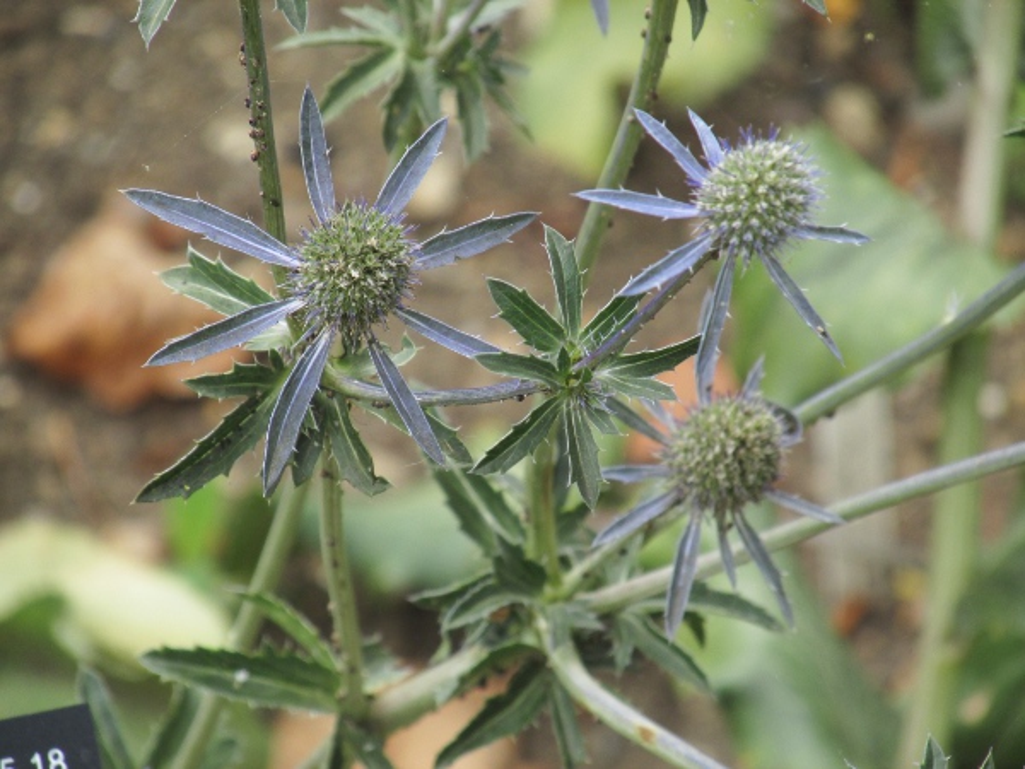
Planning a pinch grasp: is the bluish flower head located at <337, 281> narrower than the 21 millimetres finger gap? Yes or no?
no
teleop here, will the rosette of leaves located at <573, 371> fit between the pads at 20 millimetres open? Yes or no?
no
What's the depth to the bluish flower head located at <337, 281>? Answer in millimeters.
220 millimetres
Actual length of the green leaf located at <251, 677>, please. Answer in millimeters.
28 millimetres
